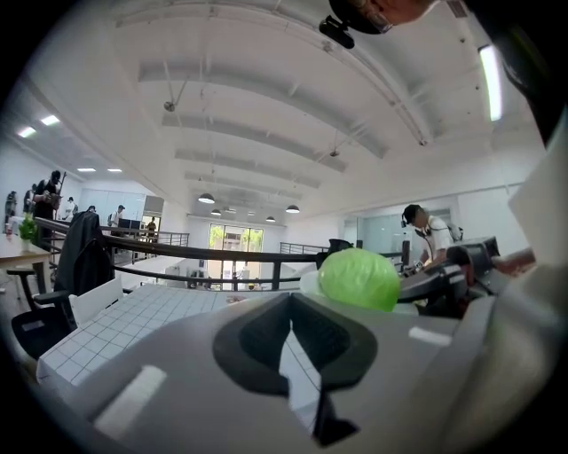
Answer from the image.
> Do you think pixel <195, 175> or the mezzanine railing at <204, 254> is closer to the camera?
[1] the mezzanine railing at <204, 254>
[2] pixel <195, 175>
1
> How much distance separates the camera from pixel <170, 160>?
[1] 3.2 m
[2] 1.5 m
1
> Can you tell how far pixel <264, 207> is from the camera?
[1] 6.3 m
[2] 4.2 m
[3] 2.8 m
1
